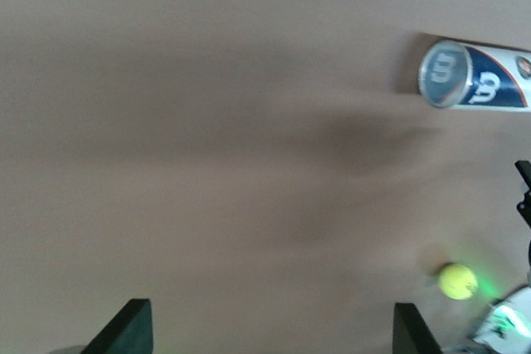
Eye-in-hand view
The distance separating the can at (497, 82) from the fingertips is forty-one centimetres.
